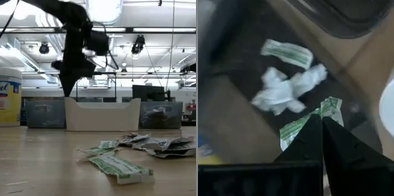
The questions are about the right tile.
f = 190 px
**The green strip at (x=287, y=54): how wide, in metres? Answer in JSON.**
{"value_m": 0.022}

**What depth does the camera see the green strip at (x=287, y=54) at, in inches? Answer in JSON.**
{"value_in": 8.6}

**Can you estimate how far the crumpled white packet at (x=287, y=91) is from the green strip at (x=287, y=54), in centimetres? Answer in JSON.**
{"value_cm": 4.3}

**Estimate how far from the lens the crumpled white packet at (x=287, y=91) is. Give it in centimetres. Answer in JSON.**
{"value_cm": 22.9}

